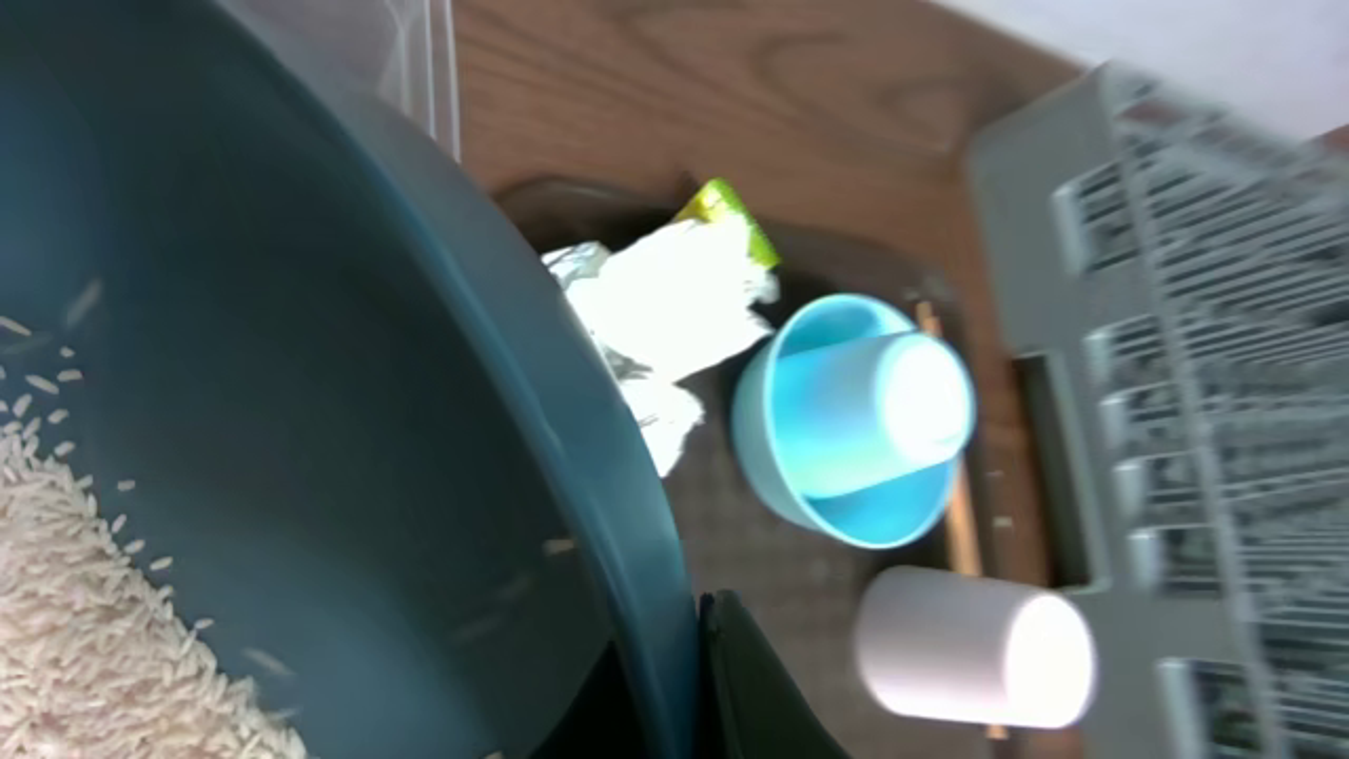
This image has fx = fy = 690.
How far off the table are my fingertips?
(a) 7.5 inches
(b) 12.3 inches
a
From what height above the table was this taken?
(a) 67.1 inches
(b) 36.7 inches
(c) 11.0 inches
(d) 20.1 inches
c
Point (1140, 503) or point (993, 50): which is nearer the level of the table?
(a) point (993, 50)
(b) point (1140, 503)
a
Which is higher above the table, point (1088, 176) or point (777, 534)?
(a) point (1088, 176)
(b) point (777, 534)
a
